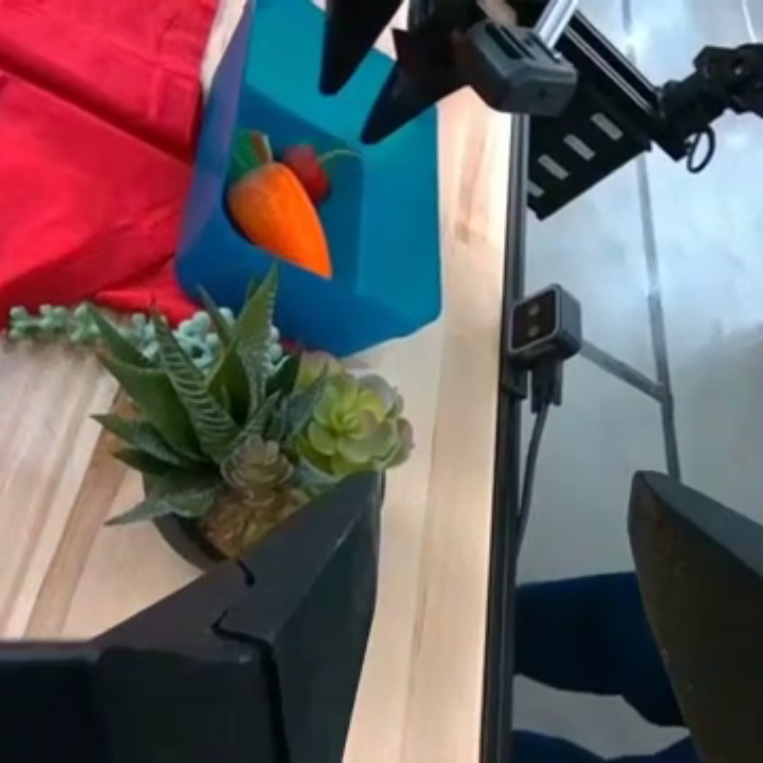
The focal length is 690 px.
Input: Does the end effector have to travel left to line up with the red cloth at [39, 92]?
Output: Yes
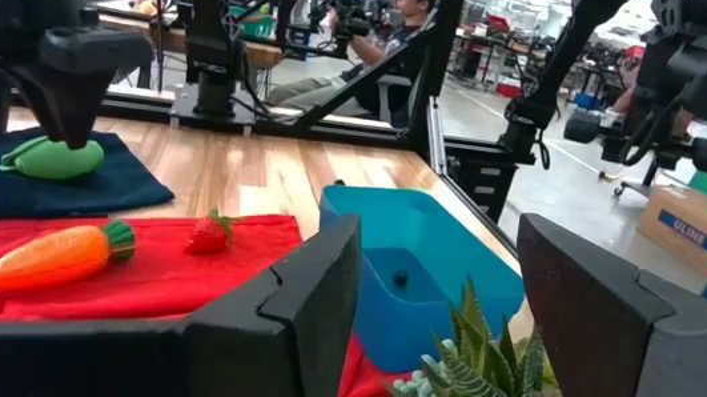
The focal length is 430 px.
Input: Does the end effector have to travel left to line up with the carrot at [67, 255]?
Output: Yes
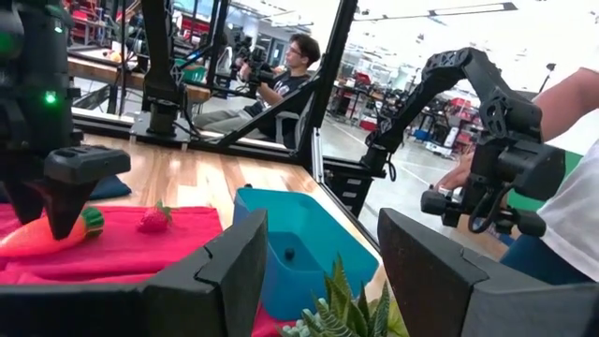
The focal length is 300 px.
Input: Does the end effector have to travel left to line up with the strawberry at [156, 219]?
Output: Yes
